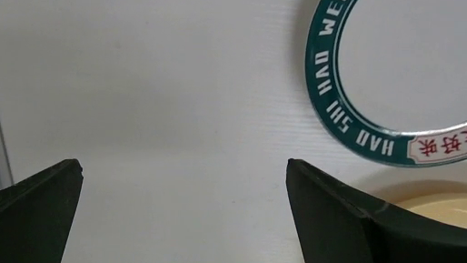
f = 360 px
Prompt: For horizontal centring in the photo, must the ringed plate located at (x=411, y=41) travel left or right?
Response: left

Prompt: Quick check: if the gripper pushes 30 cm straight ahead, do the fingertips stop short of the ringed plate located at (x=411, y=41)?
Response: no

